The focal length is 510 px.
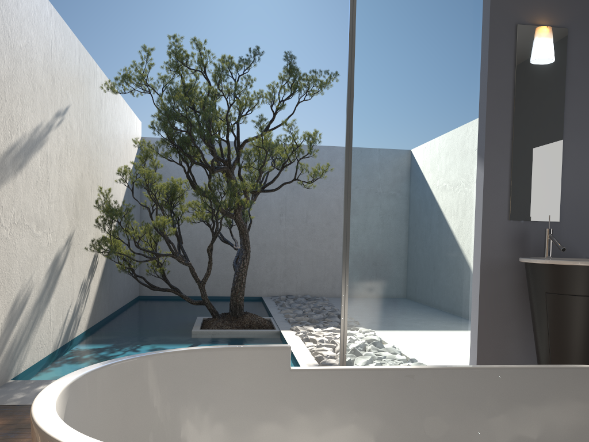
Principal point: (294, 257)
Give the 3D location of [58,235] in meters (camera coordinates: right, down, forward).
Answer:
(-2.14, -0.21, 4.61)

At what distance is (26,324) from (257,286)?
542 cm

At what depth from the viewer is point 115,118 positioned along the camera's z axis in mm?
6788

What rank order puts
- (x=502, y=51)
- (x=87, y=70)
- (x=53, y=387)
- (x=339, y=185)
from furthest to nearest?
(x=339, y=185), (x=87, y=70), (x=502, y=51), (x=53, y=387)

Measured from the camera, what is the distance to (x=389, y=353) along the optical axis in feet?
11.2

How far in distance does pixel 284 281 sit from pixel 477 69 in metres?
6.21

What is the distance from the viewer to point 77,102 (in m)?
5.12

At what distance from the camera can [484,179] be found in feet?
10.9

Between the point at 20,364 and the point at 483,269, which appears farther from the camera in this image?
the point at 20,364

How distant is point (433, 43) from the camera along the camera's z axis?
3363 millimetres

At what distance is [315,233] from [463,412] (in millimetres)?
7622

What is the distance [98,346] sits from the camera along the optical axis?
197 inches

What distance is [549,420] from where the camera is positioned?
172cm

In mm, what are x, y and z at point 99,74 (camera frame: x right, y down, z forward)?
(-2273, -2133, 5921)

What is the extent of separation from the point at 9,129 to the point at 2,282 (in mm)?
1066

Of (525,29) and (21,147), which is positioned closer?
(525,29)

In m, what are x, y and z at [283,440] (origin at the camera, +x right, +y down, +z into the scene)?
(-0.04, 0.58, 1.60)

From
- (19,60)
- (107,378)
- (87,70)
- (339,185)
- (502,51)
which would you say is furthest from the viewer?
(339,185)

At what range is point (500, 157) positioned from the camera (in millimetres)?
3331

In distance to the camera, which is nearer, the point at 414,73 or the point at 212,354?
the point at 212,354

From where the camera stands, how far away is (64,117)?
472 centimetres

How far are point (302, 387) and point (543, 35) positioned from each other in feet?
9.66

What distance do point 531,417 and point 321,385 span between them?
0.73 metres
